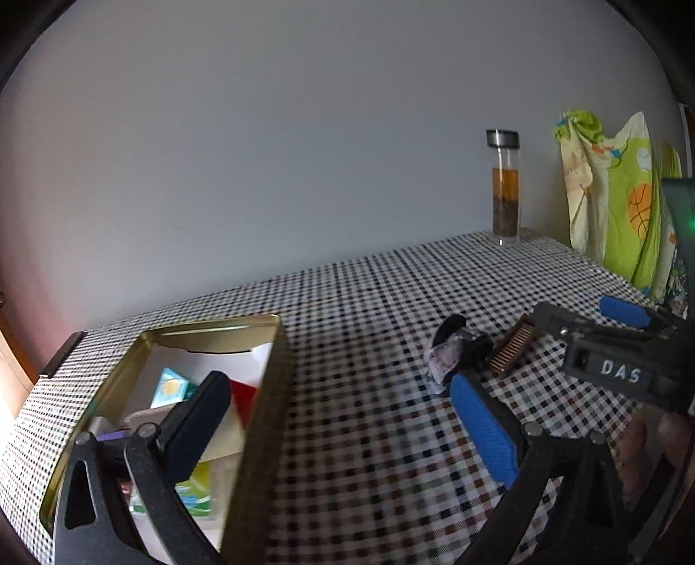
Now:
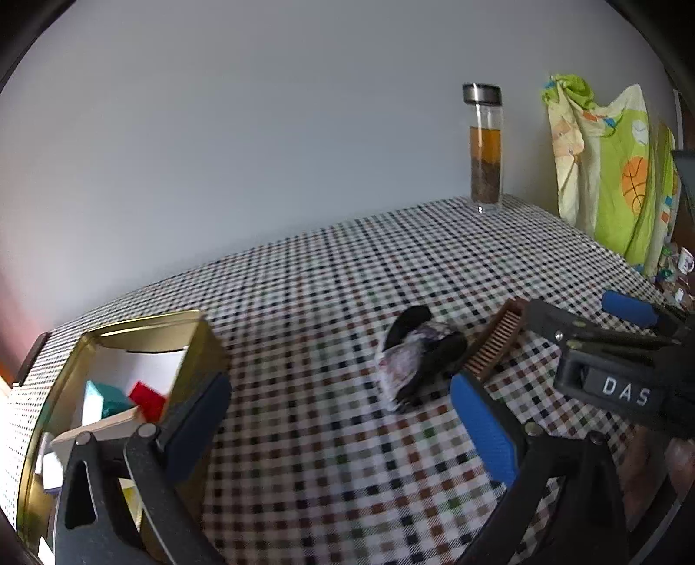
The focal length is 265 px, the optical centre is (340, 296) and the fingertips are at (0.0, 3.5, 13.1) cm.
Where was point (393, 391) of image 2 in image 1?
[441, 375]
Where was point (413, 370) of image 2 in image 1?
[455, 361]
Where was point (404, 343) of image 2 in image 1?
[447, 342]
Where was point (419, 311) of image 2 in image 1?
[456, 319]
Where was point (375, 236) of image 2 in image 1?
[412, 265]
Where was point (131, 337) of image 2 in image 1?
[198, 337]
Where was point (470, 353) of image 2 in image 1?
[494, 354]
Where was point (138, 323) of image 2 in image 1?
[207, 324]
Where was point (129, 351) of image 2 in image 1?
[190, 351]
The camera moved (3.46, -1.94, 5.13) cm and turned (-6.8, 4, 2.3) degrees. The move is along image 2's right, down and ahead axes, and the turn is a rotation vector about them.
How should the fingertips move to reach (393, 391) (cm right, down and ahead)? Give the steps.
Same point in image 1: (441, 375)
Lens distortion: small
With the camera's turn undone = (441, 375) rotated by (6.8, -4, -2.3) degrees = (420, 337)
Shift in y = 337 - 391 = -54 px
Pixels from centre = 337 - 296 = 41 px
Depth = (focal length * move down - pixels from centre * move ahead) / shift = (265 * (-1.94) - 41 * 5.13) / (-54) = (-514.1 - 210.33) / (-54) = -724.43 / (-54) = 13.4 cm
Right of the camera ≈ 2.8 cm
Down from the camera ≈ 5.1 cm
From the fingertips = (right, down, depth) - fingertips = (2.8, 5.1, 13.4) - (0.0, 3.5, 13.1) = (2.8, 1.6, 0.3) cm
Between the fingers? maybe
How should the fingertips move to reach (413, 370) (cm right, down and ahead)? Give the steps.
Same point in image 1: (455, 361)
Lens distortion: small
With the camera's turn undone = (455, 361) rotated by (6.8, -4, -2.3) degrees = (433, 323)
Shift in y = 323 - 370 = -47 px
Pixels from centre = 323 - 296 = 27 px
Depth = (focal length * move down - pixels from centre * move ahead) / shift = (265 * (-1.94) - 27 * 5.13) / (-47) = (-514.1 - 138.51) / (-47) = -652.61 / (-47) = 13.9 cm
Right of the camera ≈ 4.0 cm
Down from the camera ≈ 4.1 cm
From the fingertips = (right, down, depth) - fingertips = (4.0, 4.1, 13.9) - (0.0, 3.5, 13.1) = (4.0, 0.6, 0.8) cm
Between the fingers? maybe
